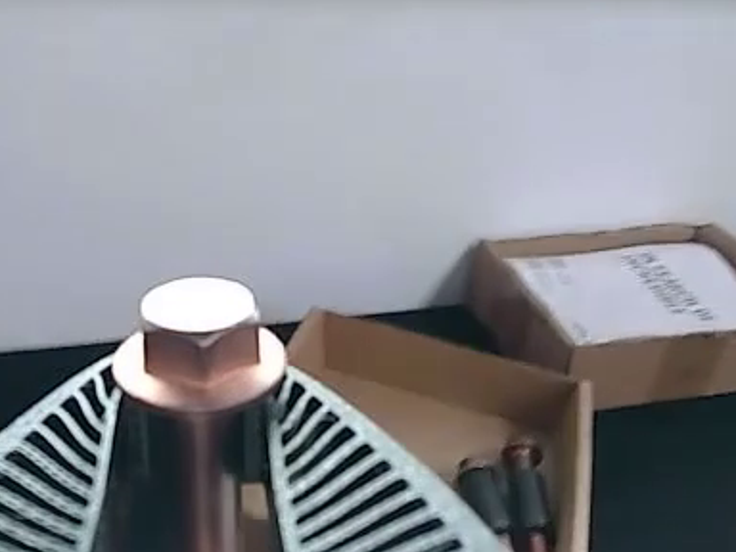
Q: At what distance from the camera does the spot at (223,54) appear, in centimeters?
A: It's roughly 42.6cm from the lens.
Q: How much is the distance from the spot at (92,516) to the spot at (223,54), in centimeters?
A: The distance is about 36.4cm.
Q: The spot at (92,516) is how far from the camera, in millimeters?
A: That's 92mm.
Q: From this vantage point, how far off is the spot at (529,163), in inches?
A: Around 21.6in.
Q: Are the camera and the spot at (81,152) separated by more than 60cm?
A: No
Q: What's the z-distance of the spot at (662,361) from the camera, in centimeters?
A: That's 55.4cm.
